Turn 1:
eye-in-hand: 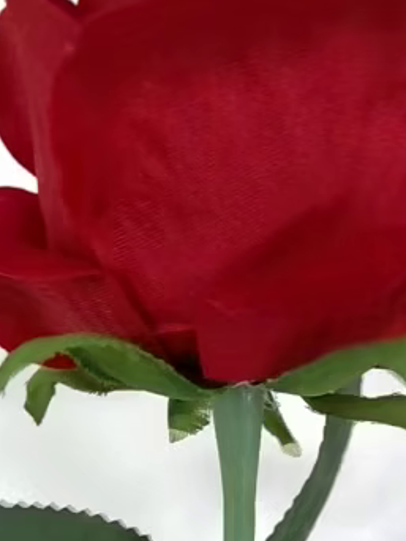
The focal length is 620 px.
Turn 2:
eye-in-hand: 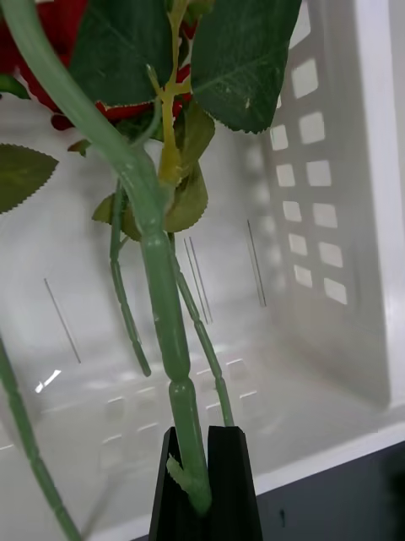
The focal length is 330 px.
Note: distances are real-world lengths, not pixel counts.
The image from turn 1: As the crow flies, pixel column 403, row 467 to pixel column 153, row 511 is 8.4 cm.
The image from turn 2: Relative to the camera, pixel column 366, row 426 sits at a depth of 19.4 cm.
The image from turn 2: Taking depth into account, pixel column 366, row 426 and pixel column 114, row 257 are 19.5 cm apart.
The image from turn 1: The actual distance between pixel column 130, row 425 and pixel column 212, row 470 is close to 3.1 cm.
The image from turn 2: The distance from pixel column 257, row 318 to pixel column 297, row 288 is 4.2 cm.
